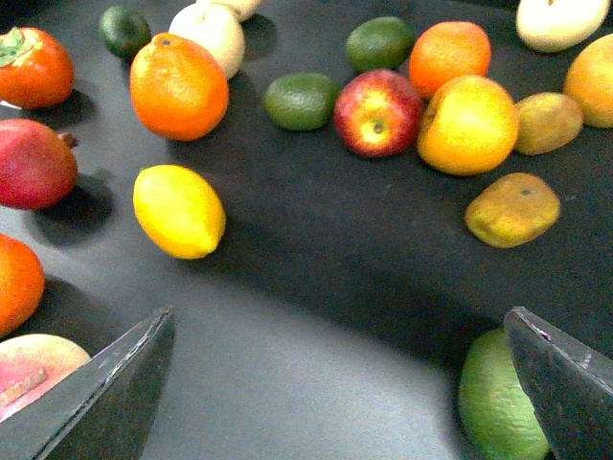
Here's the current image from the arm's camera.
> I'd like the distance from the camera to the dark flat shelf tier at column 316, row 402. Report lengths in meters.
0.260 meters.
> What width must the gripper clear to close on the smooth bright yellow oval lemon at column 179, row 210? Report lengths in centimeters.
8.6 centimeters.
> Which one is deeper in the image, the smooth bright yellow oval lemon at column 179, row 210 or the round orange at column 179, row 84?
The round orange.
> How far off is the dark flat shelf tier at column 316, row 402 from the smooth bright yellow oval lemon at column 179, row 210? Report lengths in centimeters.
17.0 centimeters.
